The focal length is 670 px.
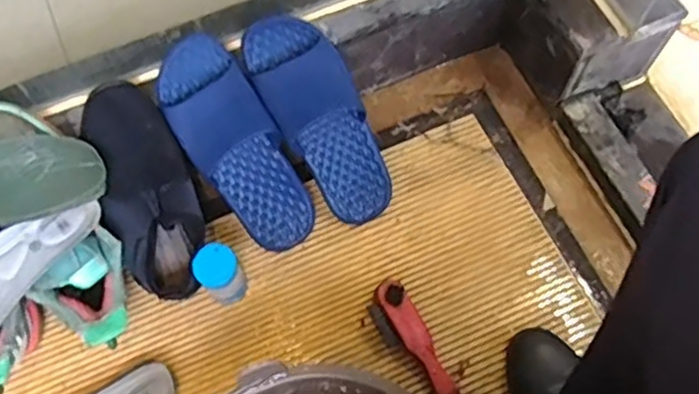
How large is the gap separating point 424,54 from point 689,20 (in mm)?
394

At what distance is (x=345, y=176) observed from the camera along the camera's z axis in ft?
2.788

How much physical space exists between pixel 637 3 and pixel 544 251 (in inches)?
12.51

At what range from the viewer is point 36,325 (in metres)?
0.814

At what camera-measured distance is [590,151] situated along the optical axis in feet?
2.895

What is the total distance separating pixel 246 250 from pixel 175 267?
0.091 meters

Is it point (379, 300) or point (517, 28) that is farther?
point (517, 28)

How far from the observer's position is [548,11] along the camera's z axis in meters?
0.839

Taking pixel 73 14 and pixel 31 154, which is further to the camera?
pixel 73 14

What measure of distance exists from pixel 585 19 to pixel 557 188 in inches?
8.60

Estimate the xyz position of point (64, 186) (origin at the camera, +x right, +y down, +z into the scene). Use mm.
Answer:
(-303, -11, 707)

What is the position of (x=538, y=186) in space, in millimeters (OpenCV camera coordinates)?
(253, -14, 904)

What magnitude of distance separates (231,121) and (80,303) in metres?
0.267

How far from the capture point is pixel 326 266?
2.780 feet

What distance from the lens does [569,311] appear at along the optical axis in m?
0.815

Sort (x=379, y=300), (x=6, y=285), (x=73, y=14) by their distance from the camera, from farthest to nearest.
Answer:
1. (x=73, y=14)
2. (x=379, y=300)
3. (x=6, y=285)

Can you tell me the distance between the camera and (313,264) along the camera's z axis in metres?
0.849

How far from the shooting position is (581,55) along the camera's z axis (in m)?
0.815

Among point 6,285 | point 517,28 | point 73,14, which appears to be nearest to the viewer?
point 6,285

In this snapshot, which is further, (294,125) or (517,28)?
(517,28)

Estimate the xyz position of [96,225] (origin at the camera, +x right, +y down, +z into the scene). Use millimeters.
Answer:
(-281, 31, 741)

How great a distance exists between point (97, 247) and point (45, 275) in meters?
0.062

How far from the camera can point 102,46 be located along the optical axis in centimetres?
101.6
